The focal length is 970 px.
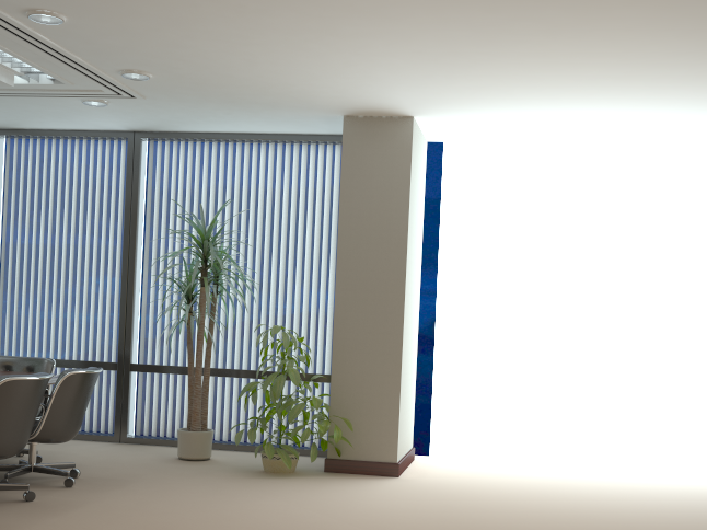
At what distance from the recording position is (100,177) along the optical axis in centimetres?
969

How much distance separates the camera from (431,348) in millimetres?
35031

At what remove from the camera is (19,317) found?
983 cm

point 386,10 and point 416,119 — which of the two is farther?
point 416,119

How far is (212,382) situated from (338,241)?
6.98 feet

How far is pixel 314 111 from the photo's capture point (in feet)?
26.9

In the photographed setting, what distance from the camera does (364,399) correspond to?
8.13m

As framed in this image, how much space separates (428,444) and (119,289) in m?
26.4

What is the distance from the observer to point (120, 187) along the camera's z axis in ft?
31.8

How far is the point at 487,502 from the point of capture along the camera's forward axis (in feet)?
23.1

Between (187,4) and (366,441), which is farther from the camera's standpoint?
(366,441)

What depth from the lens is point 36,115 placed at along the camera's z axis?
9.05 meters

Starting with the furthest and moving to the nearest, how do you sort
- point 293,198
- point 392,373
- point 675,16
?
point 293,198 > point 392,373 > point 675,16

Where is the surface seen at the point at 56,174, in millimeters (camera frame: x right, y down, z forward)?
(-2977, -896, 9857)

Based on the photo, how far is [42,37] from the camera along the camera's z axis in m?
6.40

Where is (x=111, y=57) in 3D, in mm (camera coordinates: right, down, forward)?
(-1677, -1430, 6849)

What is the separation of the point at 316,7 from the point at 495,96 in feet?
7.42

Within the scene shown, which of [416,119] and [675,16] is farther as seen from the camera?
[416,119]

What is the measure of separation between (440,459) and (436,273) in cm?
2613

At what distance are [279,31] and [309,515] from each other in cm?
309

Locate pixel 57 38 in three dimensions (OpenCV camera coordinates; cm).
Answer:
(-193, -147, 646)

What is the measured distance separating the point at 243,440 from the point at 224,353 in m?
0.87

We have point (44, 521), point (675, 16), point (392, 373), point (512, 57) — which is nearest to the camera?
point (675, 16)
